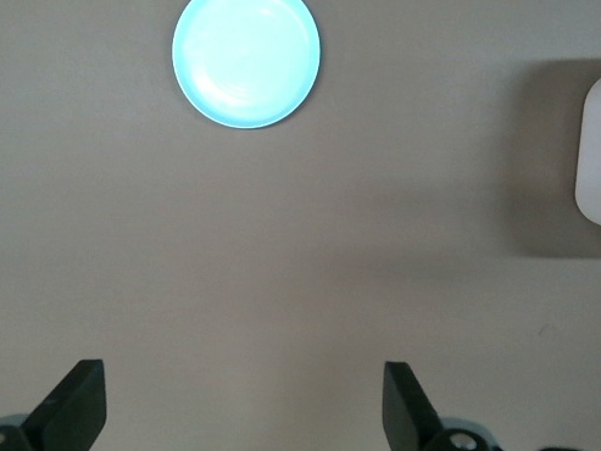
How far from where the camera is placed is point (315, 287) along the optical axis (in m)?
0.659

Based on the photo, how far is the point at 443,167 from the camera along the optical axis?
0.630 metres

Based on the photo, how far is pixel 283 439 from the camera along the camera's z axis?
0.703m

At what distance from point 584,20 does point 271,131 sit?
414 millimetres

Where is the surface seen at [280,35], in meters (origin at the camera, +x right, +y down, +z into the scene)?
(-0.025, -0.239, 0.587)

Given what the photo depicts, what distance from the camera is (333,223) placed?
0.642 meters

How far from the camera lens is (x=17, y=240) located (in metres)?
0.639

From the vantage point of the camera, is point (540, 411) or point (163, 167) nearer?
point (163, 167)

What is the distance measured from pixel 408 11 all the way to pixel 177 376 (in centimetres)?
58.7

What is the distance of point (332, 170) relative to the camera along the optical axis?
62.8 centimetres

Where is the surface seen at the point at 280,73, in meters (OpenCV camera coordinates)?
(-0.025, -0.194, 0.597)

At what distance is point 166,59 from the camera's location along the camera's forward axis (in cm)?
59.6

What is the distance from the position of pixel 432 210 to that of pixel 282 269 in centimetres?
21.7

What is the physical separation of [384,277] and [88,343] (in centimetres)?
43.3

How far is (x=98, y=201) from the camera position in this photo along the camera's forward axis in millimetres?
630

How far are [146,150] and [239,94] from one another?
0.145 m

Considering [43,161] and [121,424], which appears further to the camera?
[121,424]

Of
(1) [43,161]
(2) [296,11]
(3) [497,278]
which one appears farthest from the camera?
(3) [497,278]

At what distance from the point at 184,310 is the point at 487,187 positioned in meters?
0.444

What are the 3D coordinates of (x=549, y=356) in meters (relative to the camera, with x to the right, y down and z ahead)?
(0.347, 0.183, 0.684)

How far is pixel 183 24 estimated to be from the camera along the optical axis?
57.5 cm

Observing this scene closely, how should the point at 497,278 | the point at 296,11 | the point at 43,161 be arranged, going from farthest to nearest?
1. the point at 497,278
2. the point at 43,161
3. the point at 296,11
